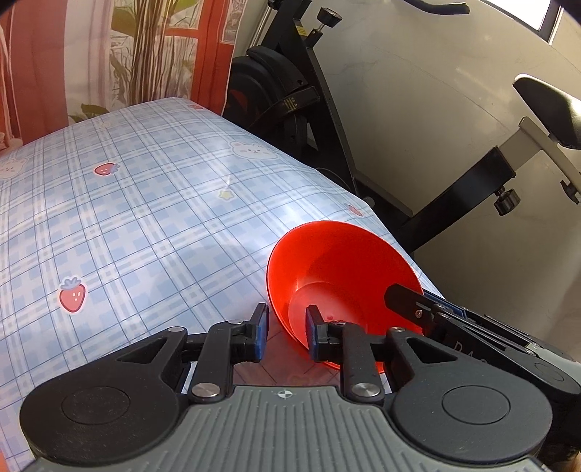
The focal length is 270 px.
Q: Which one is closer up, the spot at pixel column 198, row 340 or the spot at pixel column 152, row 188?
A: It's the spot at pixel column 198, row 340.
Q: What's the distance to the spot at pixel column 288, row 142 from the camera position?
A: It's 0.594m away.
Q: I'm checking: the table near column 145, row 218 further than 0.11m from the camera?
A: Yes.
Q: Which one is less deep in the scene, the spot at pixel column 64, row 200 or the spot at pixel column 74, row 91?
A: The spot at pixel column 64, row 200 is closest.
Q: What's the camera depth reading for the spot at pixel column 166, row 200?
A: The camera is 0.221m from the spot at pixel column 166, row 200.
